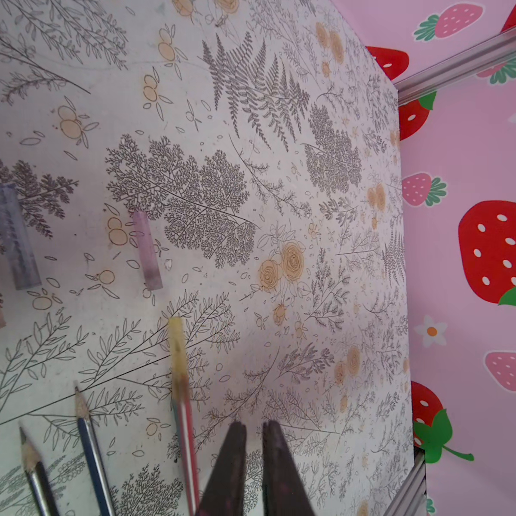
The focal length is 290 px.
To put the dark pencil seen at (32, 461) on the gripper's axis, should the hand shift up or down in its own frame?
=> down
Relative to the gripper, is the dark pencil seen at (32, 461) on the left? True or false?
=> True
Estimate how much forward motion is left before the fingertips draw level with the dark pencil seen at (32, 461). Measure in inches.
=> 0.9
